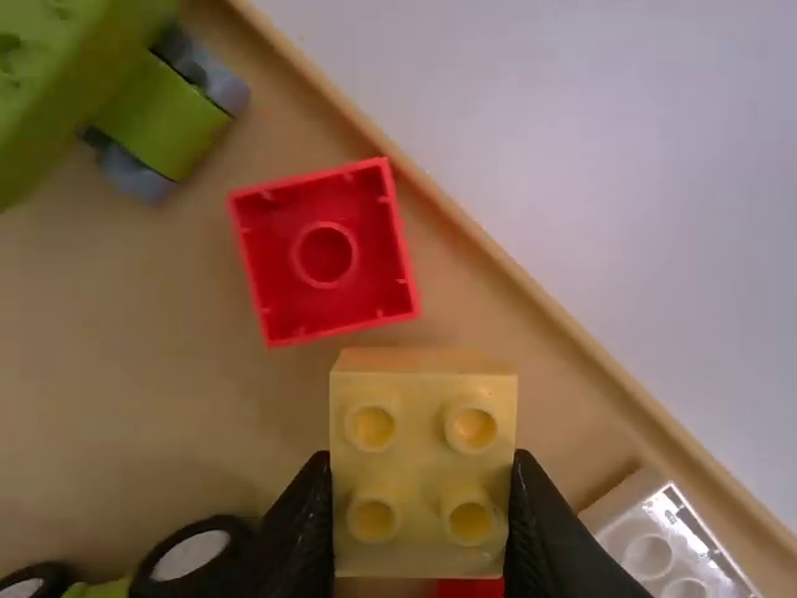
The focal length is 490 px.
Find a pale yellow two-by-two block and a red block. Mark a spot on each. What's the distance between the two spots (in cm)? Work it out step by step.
Pale yellow two-by-two block: pixel (421, 417), depth ≈ 8.4 cm
Red block: pixel (319, 236), depth ≈ 10.1 cm
Offset in the image plane ≈ 4.0 cm
Depth offset = 10.1 − 8.4 = 1.7 cm
Distance = √(offset in the image plane² + depth offset²) = √(4.0² + 1.7²) = 4.3 cm
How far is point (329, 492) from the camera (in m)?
0.086
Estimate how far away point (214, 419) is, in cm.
12.5
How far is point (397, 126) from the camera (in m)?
0.117
